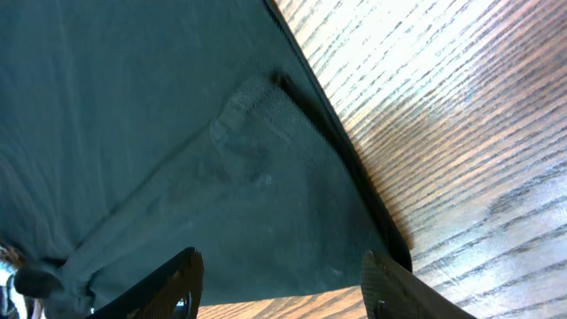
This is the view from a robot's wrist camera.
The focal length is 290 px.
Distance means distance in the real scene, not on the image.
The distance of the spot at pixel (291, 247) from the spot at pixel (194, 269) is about 0.095m.
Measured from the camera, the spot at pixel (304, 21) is 0.129m away.
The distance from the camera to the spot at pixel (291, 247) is 0.175m.
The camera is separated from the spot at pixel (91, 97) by 0.239m.
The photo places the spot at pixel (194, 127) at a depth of 0.187m.
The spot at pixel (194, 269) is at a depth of 0.088m.
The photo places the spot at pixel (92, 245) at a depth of 0.335m.
